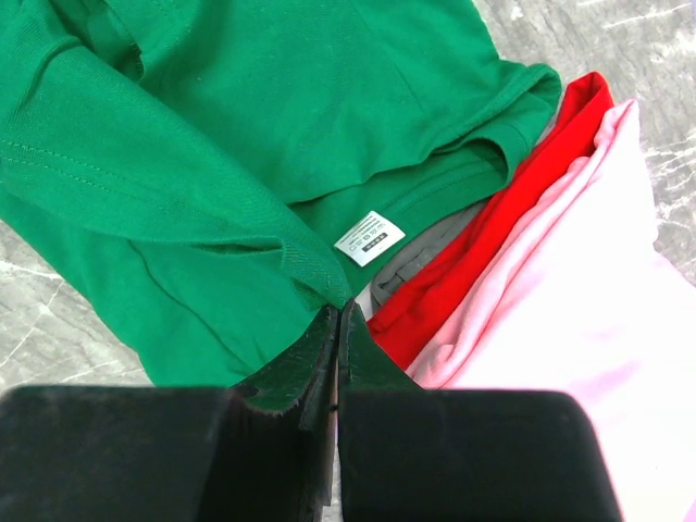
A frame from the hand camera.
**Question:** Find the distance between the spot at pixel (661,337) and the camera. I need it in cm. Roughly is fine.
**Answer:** 29 cm

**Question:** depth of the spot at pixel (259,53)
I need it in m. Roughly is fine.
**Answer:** 0.22 m

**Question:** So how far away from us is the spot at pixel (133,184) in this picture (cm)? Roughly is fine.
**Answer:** 16 cm

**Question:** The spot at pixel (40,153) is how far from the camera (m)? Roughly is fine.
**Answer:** 0.16 m

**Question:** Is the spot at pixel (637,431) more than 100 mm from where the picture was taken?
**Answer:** yep

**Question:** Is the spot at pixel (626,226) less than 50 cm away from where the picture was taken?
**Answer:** yep

